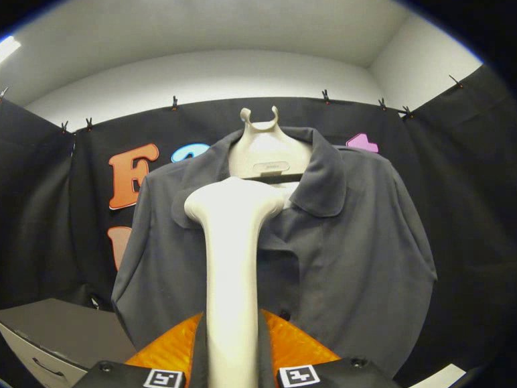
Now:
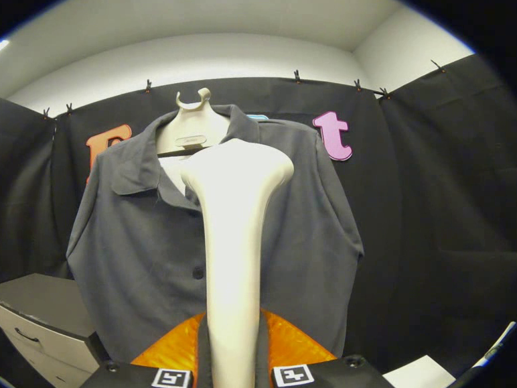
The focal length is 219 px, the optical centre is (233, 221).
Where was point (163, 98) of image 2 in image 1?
[192, 116]
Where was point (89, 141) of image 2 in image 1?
[112, 160]
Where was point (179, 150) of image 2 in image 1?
[254, 177]
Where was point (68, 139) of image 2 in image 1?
[88, 156]
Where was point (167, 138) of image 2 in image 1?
[235, 162]
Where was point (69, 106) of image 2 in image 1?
[89, 121]
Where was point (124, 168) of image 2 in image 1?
[186, 195]
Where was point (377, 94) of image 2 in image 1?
[400, 113]
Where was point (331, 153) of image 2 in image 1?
hidden
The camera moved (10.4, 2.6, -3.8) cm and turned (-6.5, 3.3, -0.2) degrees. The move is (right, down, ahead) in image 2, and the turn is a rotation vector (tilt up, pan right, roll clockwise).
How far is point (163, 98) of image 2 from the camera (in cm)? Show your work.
In image 1: (192, 116)
Lens distortion: too large to triangulate
Depth by eye ≈ 96.4 cm
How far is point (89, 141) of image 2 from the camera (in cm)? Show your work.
In image 1: (112, 160)
Lens distortion: too large to triangulate
Depth by eye ≈ 98.4 cm
